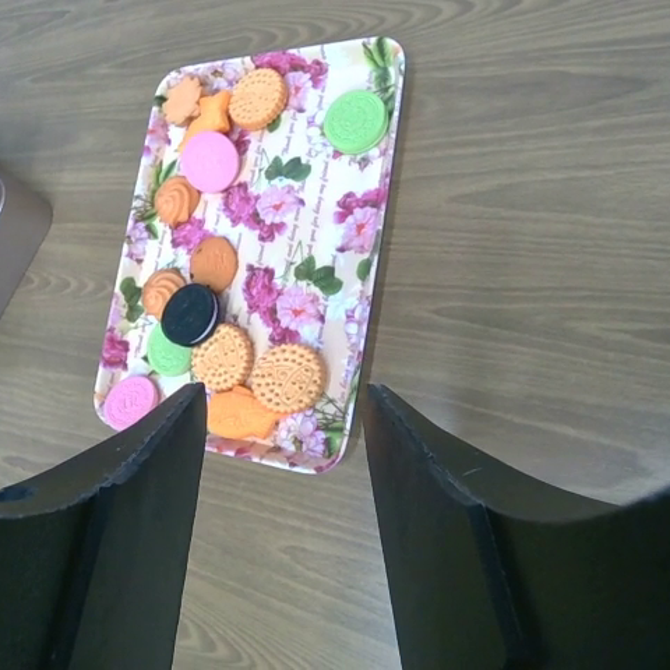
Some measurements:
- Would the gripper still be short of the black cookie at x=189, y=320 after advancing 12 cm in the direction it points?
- Yes
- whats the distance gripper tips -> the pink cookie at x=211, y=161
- It measures 30.3 cm.
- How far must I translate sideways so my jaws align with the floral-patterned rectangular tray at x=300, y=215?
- 1.3 cm to the right to line up with the floral-patterned rectangular tray at x=300, y=215.
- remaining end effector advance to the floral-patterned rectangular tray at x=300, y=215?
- The floral-patterned rectangular tray at x=300, y=215 is 22.9 cm ahead.
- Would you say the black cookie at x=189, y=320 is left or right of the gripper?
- From what I can see, left.
